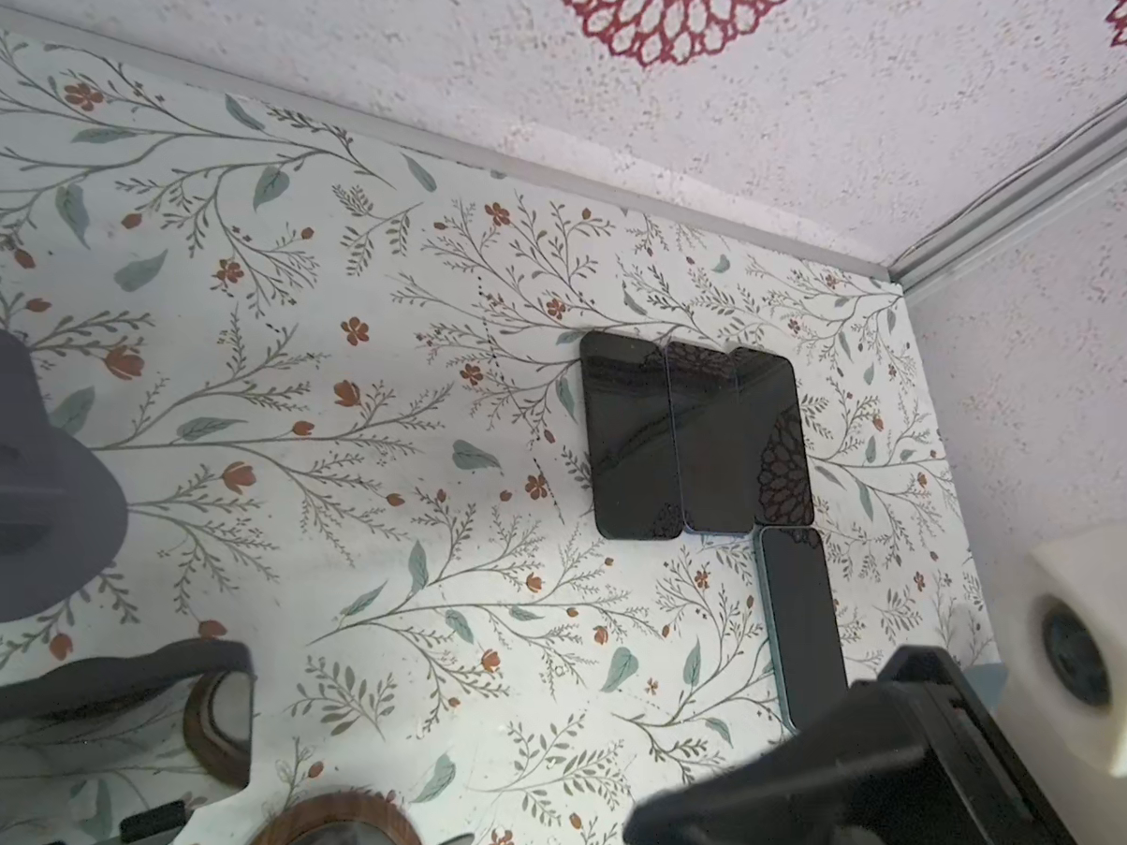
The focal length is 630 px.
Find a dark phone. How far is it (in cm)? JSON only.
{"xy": [762, 373], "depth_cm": 53.3}
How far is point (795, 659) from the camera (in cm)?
47.5
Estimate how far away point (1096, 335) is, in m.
0.61
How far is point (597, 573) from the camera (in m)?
0.41
